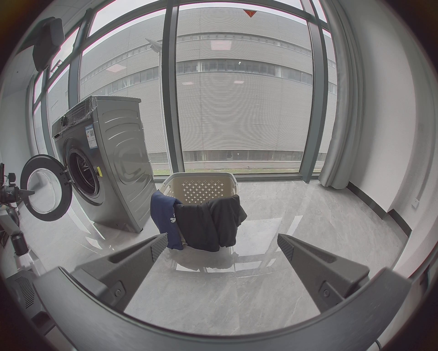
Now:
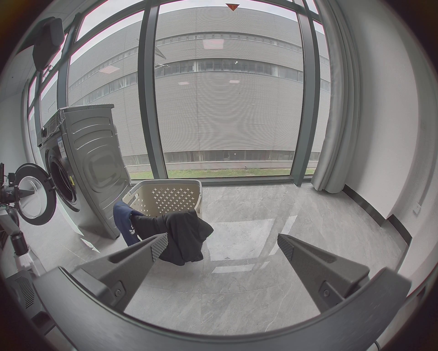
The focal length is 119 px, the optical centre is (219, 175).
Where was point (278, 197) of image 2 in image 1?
[290, 192]
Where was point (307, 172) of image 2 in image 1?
[315, 170]
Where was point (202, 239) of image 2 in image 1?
[239, 224]
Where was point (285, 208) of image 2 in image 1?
[298, 201]
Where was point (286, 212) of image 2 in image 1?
[299, 204]
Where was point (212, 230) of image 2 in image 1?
[246, 216]
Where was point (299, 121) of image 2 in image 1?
[308, 122]
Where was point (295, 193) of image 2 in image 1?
[305, 188]
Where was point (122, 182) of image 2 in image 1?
[145, 178]
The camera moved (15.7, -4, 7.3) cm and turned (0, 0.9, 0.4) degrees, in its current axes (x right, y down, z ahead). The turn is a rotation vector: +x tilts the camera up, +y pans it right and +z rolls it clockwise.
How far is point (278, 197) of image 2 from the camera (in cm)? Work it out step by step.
Same point in image 1: (290, 192)
Lens distortion: too large to triangulate
Estimated depth ≈ 102.6 cm
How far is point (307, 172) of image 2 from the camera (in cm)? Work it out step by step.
Same point in image 1: (315, 170)
Lens distortion: too large to triangulate
Estimated depth ≈ 124.6 cm
